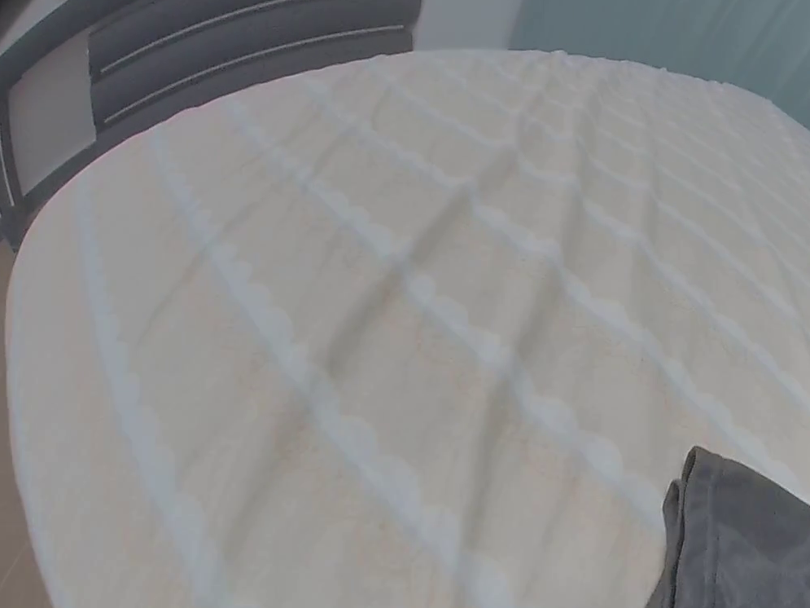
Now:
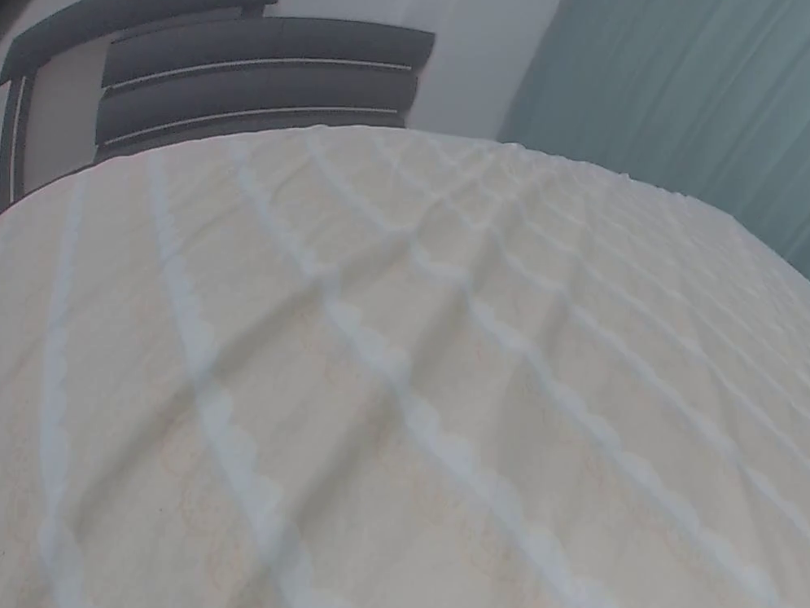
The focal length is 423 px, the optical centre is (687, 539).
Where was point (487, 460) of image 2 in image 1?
[630, 315]
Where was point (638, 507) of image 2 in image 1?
[734, 351]
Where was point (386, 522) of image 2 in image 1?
[576, 353]
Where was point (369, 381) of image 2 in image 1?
[533, 262]
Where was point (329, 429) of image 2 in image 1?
[517, 295]
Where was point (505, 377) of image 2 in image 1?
[626, 259]
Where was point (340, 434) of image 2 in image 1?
[527, 298]
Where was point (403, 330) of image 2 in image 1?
[543, 225]
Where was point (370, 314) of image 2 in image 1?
[513, 213]
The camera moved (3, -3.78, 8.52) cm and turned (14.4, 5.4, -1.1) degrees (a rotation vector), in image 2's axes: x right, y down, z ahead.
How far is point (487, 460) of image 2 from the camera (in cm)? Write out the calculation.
In image 1: (630, 315)
Lens distortion: too large to triangulate
Depth ≈ 16.6 cm
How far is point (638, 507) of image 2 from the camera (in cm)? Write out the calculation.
In image 1: (734, 351)
Lens distortion: too large to triangulate
Depth ≈ 20.1 cm
